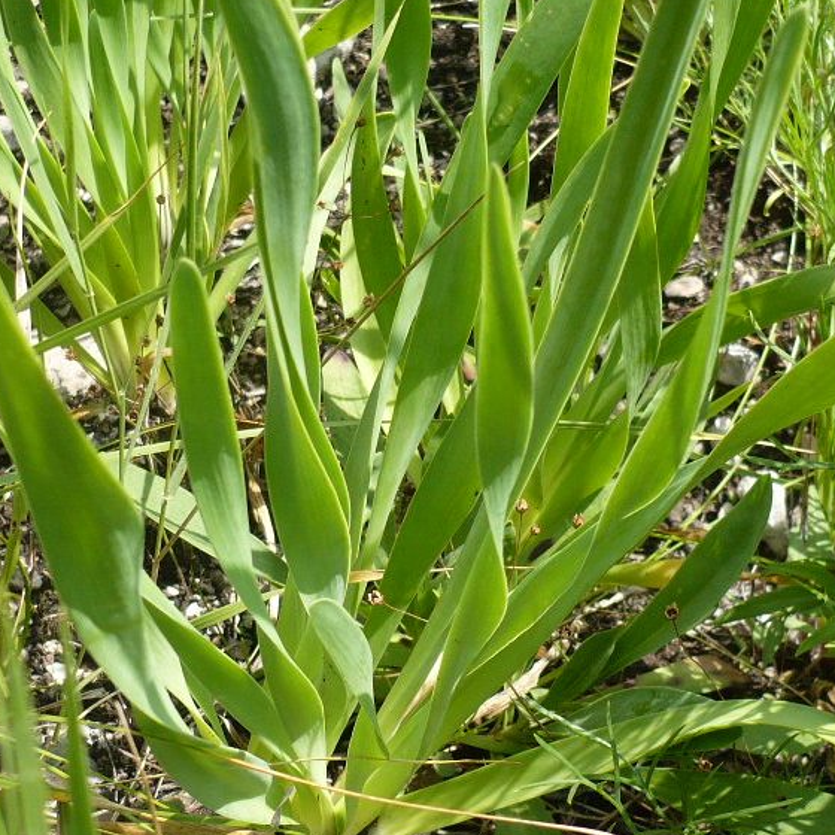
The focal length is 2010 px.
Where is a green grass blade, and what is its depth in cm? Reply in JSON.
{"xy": [210, 433], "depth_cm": 48.7}
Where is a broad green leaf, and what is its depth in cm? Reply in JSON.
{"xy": [55, 462], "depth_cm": 42.1}
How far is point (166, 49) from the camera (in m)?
0.72
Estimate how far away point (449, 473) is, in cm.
56.7
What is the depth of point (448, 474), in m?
0.57
